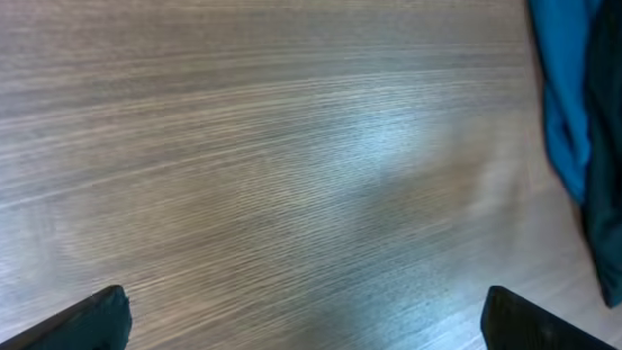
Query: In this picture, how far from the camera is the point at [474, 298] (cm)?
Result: 36.2 cm
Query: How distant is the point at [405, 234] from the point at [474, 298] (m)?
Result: 0.113 m
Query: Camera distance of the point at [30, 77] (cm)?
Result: 20.1 cm
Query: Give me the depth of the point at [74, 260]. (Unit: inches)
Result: 8.2 in
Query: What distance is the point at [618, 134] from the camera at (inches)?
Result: 16.3 in
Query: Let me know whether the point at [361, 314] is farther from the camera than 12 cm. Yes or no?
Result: yes
